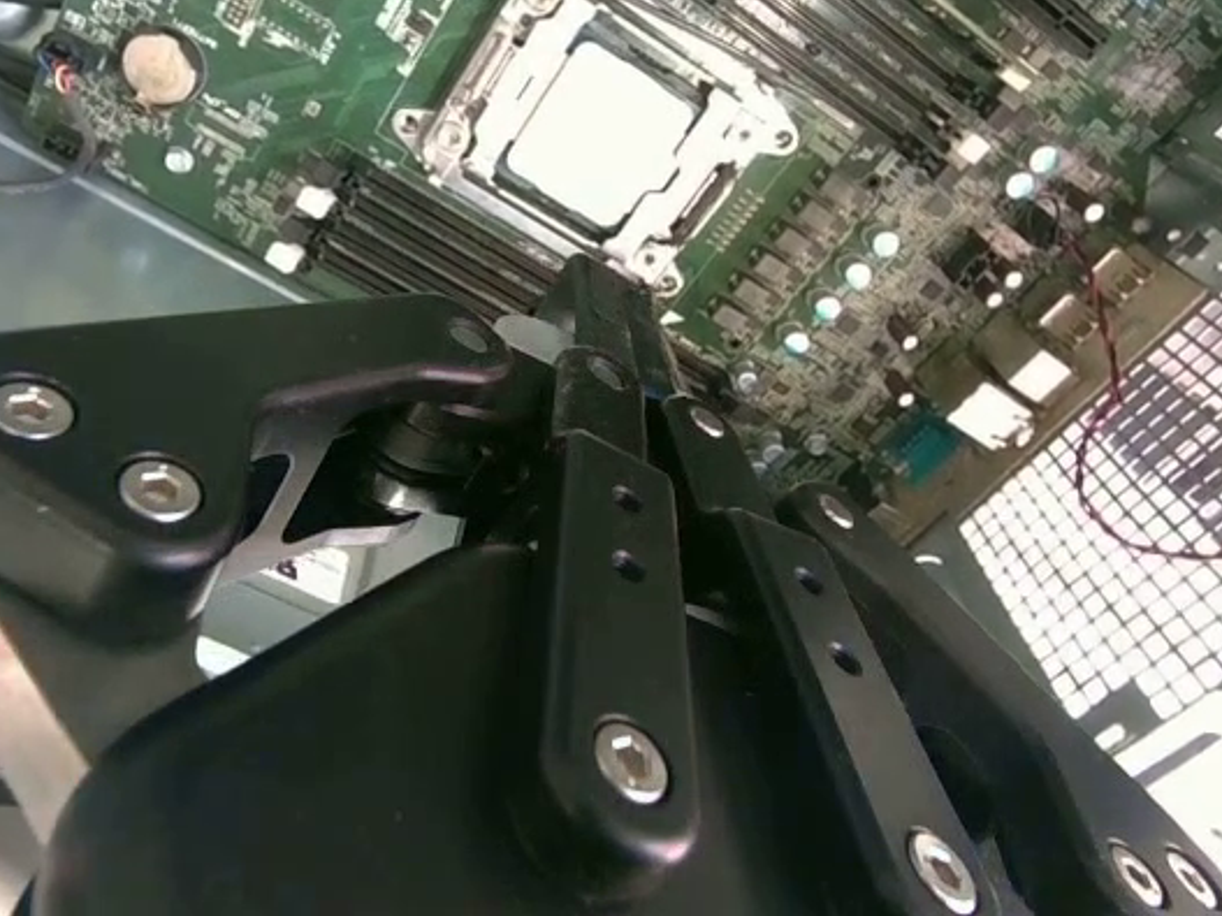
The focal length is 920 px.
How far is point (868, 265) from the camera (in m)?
0.290
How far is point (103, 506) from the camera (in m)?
0.067
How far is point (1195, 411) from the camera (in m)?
0.245
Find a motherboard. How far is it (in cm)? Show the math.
Location: (819, 66)
Edge pixels: (107, 151), (1160, 151)
Size in pixels = 1160 - 107 = 1053 px
True size ≈ 31.7 cm
Depth = focal length × true size / size in pixels = 920 × 31.7 / 1053 = 27.7 cm
